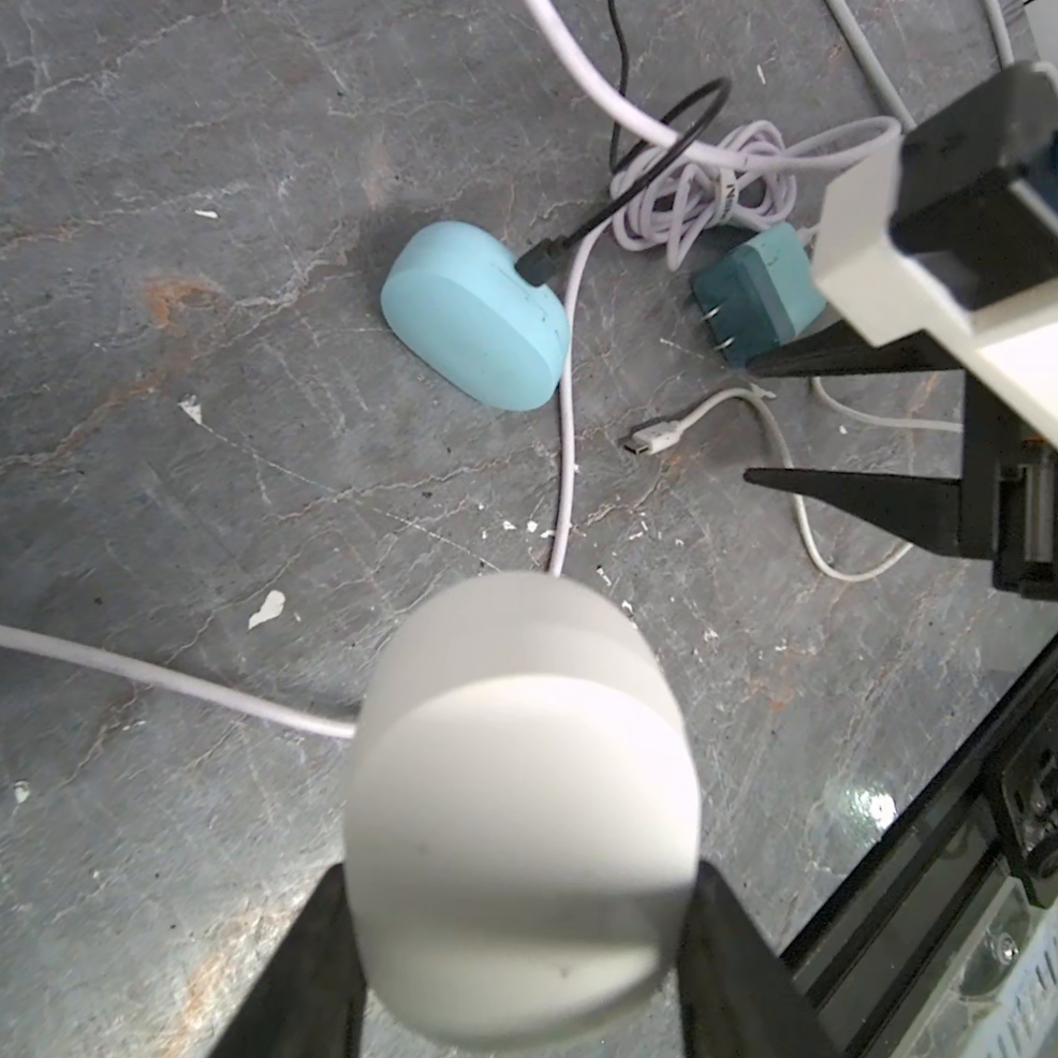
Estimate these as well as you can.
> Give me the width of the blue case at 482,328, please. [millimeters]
Looks like 38 mm.
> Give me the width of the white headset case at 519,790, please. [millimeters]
Looks like 39 mm.
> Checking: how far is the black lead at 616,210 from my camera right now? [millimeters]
259 mm from the camera.
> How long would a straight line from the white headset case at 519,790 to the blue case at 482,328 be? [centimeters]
That's roughly 14.8 cm.
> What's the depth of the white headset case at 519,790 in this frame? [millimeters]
76 mm.
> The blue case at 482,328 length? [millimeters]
Best guess, 57 mm.
